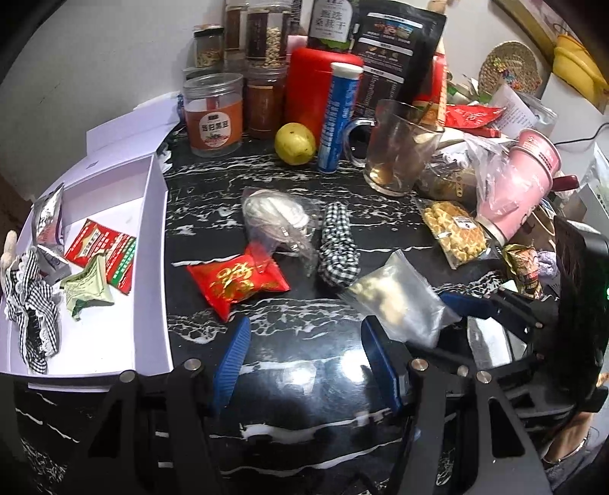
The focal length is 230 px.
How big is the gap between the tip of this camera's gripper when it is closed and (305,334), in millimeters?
53

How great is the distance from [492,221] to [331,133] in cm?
23.6

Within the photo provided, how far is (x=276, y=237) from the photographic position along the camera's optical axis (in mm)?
195

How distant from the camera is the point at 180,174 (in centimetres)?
26.8

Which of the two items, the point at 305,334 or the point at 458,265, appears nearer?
the point at 305,334

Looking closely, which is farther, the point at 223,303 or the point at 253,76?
the point at 253,76

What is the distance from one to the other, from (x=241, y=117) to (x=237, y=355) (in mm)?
309

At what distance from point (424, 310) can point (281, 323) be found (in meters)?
0.124

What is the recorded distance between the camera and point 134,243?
0.608ft

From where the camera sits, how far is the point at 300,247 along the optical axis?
7.76 inches

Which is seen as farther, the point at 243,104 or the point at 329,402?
the point at 243,104

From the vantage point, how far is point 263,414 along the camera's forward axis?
0.454ft

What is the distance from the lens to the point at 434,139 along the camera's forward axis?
203 millimetres

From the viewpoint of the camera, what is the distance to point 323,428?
13.6cm

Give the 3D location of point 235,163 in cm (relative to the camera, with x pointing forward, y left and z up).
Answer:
(28.9, 9.3, 12.7)

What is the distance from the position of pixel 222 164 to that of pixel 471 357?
375mm

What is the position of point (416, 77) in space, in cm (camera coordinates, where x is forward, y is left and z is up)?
(22.6, -15.9, 25.4)

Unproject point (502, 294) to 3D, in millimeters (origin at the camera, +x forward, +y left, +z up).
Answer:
(156, -184, -33)

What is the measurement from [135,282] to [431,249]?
286 millimetres

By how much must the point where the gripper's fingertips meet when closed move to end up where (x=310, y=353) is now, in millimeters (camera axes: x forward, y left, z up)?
(38, -5, -38)

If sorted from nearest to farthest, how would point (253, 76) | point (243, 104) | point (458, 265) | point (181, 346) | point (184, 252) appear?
point (181, 346), point (184, 252), point (458, 265), point (253, 76), point (243, 104)

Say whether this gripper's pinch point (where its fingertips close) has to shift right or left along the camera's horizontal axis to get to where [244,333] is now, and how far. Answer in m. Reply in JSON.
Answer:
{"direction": "left", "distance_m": 0.029}

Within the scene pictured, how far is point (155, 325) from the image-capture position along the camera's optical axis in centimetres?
14.2

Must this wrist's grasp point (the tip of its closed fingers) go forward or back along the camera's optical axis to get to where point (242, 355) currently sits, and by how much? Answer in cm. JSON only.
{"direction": "back", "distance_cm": 2.9}

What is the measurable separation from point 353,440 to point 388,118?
0.300m

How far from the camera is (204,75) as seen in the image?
259 millimetres

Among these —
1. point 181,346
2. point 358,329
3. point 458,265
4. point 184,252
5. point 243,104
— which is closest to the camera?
point 181,346
